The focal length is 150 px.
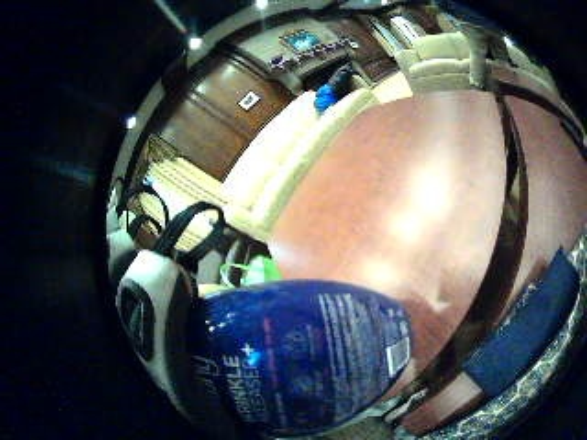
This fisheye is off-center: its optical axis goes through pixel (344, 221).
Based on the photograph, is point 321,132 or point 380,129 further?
point 321,132

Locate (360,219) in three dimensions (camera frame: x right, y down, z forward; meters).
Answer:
(0.035, -0.006, 0.326)

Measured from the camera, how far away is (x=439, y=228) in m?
0.202

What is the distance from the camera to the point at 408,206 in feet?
0.851

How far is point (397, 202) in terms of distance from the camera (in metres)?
0.280

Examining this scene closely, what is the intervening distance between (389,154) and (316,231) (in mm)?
291

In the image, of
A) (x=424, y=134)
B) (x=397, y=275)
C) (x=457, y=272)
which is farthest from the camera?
(x=424, y=134)

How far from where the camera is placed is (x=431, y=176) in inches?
9.82

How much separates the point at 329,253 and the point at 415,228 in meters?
0.198

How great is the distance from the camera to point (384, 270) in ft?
0.768

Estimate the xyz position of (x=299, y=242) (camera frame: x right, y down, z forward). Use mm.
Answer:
(-135, 64, 445)

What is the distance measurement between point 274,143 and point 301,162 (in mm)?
333

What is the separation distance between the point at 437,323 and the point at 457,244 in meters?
0.111

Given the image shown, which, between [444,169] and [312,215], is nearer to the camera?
[444,169]

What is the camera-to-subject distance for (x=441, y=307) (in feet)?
0.487

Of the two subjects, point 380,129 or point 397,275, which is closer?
point 397,275

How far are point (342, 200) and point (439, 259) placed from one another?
28.5 centimetres

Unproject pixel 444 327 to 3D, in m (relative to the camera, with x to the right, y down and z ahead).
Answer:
(0.128, 0.134, 0.131)

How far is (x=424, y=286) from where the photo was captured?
178mm

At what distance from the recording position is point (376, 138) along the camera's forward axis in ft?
1.486

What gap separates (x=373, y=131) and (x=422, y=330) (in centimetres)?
60.2

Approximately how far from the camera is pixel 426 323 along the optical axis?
150 mm

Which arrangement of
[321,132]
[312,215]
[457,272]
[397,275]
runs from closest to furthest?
[457,272] < [397,275] < [312,215] < [321,132]
